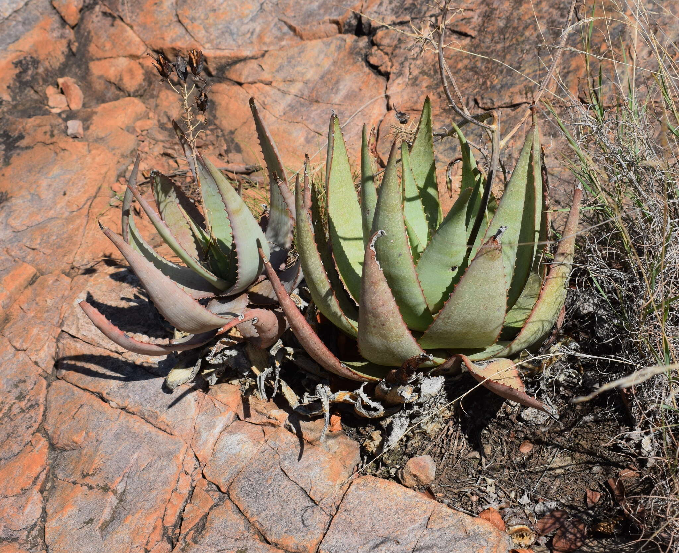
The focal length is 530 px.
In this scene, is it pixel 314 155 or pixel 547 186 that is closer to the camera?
pixel 547 186

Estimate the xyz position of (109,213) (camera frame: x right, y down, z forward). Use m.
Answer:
(-1.40, -0.39, 3.21)

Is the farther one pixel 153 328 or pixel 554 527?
pixel 153 328

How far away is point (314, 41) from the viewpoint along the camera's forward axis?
3727 mm

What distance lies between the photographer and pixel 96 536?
1936 mm

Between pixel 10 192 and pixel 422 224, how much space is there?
2.66 metres

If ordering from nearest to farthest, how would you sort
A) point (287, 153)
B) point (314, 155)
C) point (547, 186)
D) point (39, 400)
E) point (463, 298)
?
point (463, 298)
point (547, 186)
point (39, 400)
point (314, 155)
point (287, 153)

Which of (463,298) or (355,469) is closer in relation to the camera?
(463,298)

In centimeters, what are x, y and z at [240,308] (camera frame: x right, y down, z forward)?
(-42, 14, 223)

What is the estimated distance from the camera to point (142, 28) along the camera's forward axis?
3.88 metres

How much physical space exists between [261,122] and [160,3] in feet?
8.01

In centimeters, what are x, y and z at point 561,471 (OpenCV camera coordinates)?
(77, 68, 183)

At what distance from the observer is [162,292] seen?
1.91 meters

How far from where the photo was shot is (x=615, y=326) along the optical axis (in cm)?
196

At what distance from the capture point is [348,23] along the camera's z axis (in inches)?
145

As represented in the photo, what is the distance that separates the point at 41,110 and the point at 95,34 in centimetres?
77

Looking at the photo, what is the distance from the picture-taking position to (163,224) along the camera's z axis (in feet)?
7.13

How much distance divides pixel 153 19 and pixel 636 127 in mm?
3397

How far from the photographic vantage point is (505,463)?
1902 millimetres

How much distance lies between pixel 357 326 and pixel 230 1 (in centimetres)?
308

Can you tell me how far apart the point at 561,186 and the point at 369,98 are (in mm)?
1423

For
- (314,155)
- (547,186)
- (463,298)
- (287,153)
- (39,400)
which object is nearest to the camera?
(463,298)

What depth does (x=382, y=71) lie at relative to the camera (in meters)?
3.53
